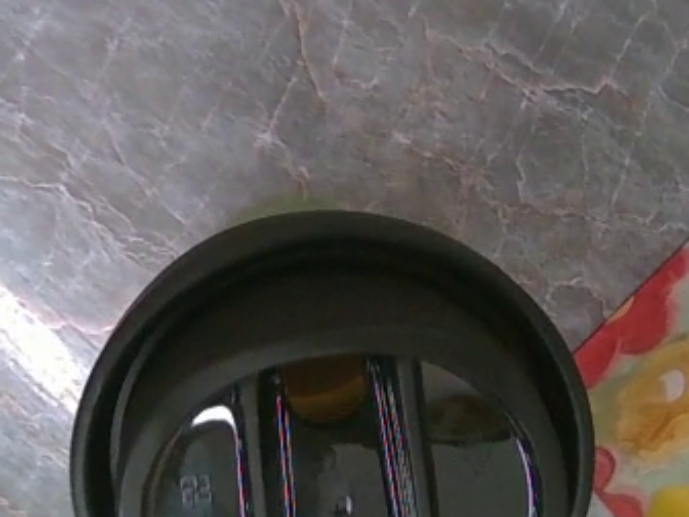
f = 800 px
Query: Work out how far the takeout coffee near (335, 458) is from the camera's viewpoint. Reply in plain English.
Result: Maybe 12.9 cm.
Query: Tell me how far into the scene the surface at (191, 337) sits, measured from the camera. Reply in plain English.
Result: Looks like 12.6 cm.
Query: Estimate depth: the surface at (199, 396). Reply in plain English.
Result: Looks like 11.9 cm.
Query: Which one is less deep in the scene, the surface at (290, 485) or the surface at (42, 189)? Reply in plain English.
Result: It's the surface at (290, 485).
